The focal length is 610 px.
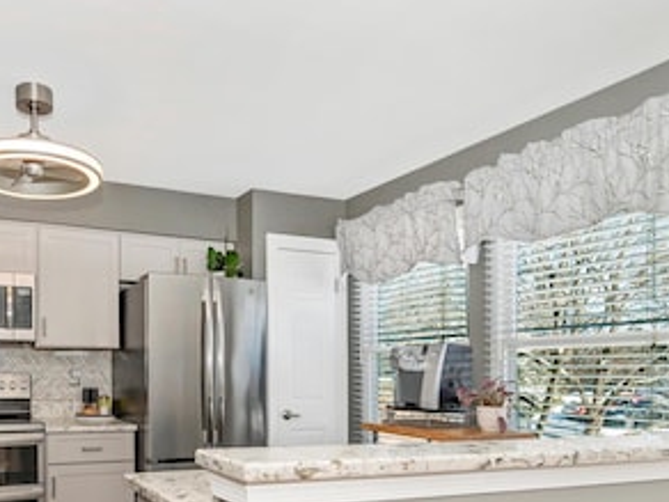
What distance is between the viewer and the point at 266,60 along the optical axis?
8.69 feet

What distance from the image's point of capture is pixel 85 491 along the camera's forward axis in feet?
11.0

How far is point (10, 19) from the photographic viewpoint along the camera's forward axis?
2116 mm

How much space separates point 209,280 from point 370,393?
1380 mm

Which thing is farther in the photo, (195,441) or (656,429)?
(195,441)

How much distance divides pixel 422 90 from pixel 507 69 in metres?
0.34

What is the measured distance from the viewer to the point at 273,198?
14.4 feet

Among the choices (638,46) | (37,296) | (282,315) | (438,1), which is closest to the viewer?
(438,1)

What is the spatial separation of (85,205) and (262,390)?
1720mm

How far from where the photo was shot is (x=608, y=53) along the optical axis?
2.87 m

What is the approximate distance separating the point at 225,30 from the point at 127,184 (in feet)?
6.43

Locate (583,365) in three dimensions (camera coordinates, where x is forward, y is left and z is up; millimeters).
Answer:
(3071, -1073, -552)

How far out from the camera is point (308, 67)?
275 cm

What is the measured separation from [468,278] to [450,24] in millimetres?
1535

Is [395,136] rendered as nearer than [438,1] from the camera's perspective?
No

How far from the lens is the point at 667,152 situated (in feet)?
8.91

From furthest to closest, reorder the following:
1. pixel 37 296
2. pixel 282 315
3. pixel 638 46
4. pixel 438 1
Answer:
1. pixel 282 315
2. pixel 37 296
3. pixel 638 46
4. pixel 438 1

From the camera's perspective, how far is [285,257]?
4.30m

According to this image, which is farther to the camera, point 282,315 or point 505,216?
point 282,315

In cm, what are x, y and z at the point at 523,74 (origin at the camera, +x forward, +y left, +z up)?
(300, -72, 69)

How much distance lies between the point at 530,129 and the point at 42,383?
3.22 m

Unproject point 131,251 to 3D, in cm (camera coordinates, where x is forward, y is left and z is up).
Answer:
(403, 139, 1)

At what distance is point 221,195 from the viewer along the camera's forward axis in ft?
14.7
